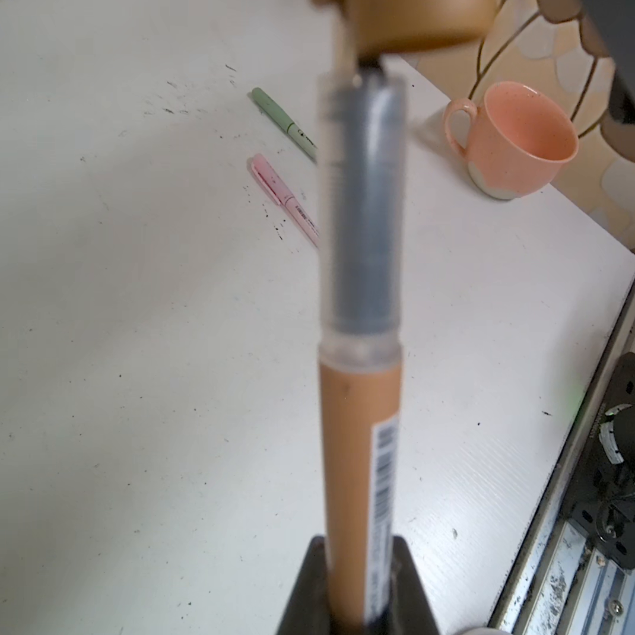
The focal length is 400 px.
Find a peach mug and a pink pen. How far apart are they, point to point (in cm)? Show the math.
Peach mug: pixel (543, 135), depth: about 46.2 cm
Pink pen: pixel (266, 177), depth: about 39.2 cm
Offset in the image plane: about 31.5 cm
Depth offset = 46.2 - 39.2 = 7.0 cm
Straight-line distance = sqrt(offset in the image plane^2 + depth offset^2) = sqrt(31.5^2 + 7.0^2) = 32.3 cm
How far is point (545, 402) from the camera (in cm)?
37.7
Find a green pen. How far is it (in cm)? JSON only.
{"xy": [259, 95], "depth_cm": 42.8}
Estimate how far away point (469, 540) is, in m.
0.305
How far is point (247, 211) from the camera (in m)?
0.372
